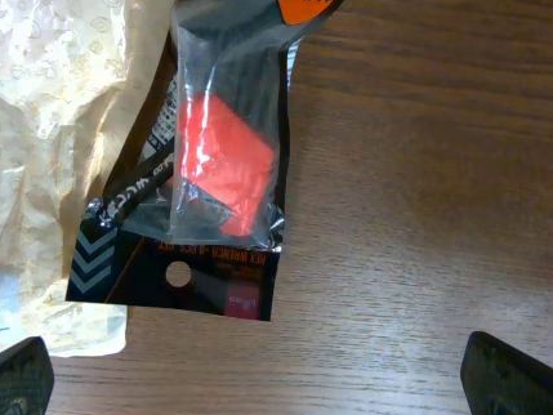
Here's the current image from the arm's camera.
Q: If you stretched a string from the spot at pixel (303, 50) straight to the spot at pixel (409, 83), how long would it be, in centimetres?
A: 3.9 cm
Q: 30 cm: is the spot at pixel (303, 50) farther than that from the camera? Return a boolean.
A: false
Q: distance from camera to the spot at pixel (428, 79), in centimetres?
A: 14.9 cm
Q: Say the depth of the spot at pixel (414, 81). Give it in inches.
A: 5.9 in
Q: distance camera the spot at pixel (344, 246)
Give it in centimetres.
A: 17.8 cm
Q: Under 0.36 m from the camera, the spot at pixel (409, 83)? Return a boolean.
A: true
